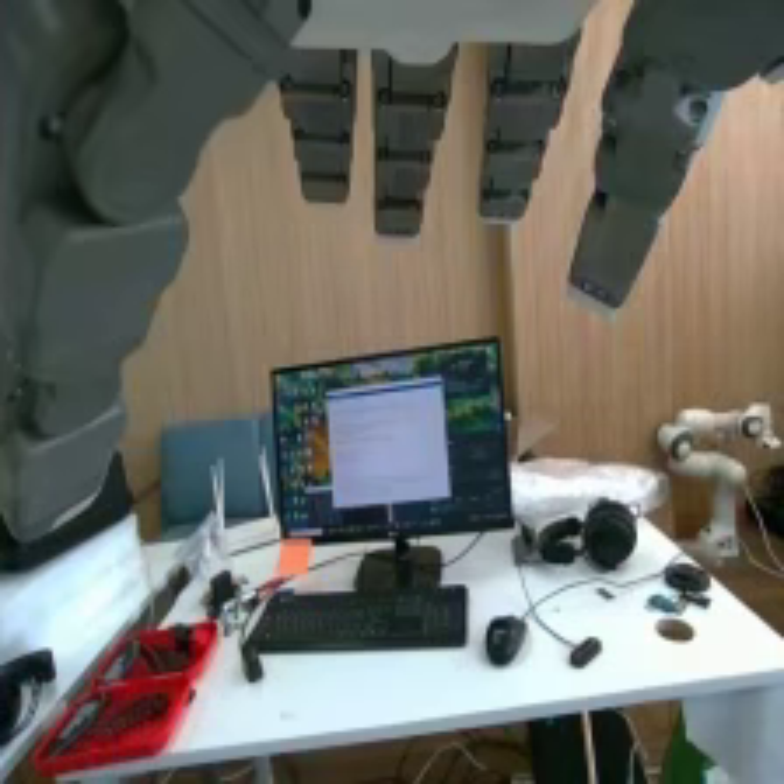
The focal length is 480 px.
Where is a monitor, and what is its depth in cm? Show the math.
Location: (390, 442)
Opposite edges: (277, 468), (504, 453)
Span in pixels = √((504 − 277)² + (468 − 453)²) = 227 px
True span ≈ 53.1 cm
Distance = focal length × true span / span in pixels = 480 × 53.1 / 227 = 112.3 cm
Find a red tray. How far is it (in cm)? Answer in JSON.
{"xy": [131, 698], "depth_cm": 85.1}
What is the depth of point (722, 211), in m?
2.561
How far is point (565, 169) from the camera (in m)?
2.460
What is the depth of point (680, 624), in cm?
84.4
